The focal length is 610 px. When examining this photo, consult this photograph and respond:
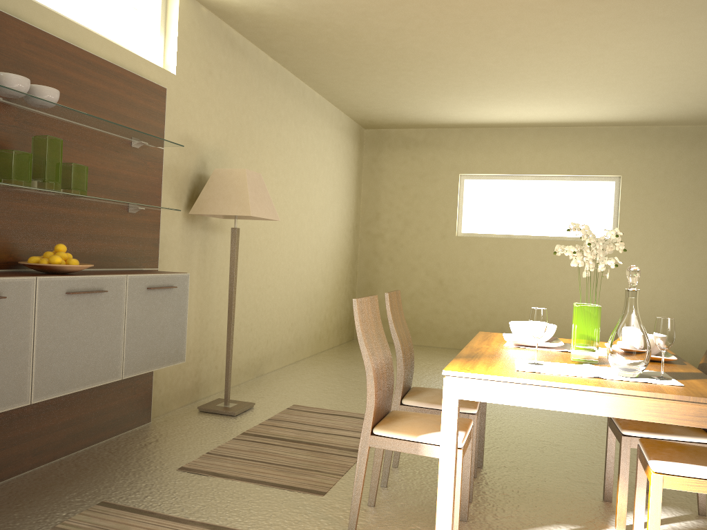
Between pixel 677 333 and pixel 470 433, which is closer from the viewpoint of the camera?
pixel 470 433

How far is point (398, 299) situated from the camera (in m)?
3.45

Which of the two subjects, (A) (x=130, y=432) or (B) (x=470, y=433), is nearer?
(B) (x=470, y=433)

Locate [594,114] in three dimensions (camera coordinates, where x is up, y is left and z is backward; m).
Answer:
(1.76, -2.82, -7.18)

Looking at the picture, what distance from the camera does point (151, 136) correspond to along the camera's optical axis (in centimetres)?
359

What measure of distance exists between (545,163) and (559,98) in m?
1.51

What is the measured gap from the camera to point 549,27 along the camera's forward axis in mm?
4610

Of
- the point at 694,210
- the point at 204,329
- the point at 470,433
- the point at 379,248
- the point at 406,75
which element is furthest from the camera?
the point at 379,248

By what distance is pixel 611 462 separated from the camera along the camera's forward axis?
3159 millimetres

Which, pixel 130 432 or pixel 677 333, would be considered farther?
pixel 677 333

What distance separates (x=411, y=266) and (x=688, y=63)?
4224mm

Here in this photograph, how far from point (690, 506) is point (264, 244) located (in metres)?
3.94

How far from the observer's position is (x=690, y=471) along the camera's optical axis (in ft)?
7.47

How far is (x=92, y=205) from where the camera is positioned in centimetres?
350

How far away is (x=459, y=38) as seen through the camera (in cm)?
495

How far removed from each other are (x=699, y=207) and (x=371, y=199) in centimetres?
414

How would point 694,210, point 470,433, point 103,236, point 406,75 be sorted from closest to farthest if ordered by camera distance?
point 470,433 < point 103,236 < point 406,75 < point 694,210

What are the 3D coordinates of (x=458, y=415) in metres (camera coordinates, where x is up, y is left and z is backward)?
(-0.57, -0.39, -2.30)

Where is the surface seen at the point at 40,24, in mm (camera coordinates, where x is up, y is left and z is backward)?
(1228, 1597, -3124)

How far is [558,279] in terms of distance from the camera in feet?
26.0

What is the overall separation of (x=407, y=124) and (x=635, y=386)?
255 inches

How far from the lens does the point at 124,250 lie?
379 cm

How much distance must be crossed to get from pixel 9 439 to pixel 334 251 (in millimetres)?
5010
